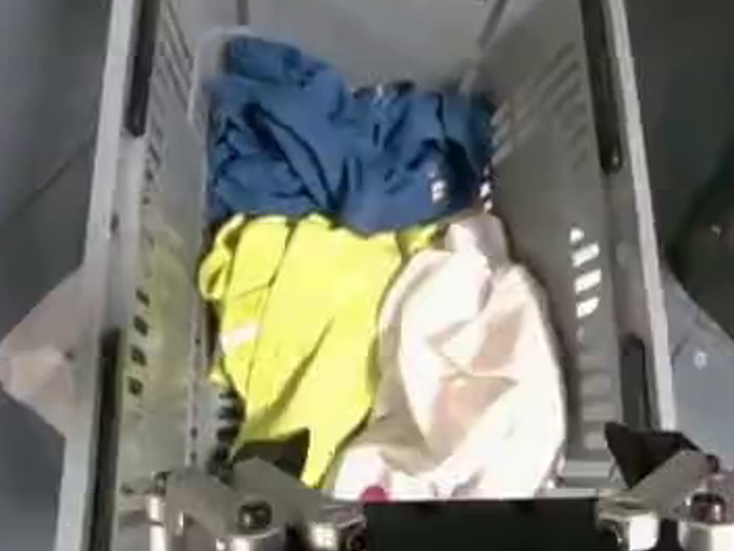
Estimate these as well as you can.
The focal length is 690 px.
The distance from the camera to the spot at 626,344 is 0.39 m.
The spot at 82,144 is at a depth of 0.62 m.
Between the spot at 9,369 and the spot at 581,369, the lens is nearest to the spot at 581,369.
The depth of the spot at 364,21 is 0.52 m.
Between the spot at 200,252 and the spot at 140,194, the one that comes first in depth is the spot at 140,194.
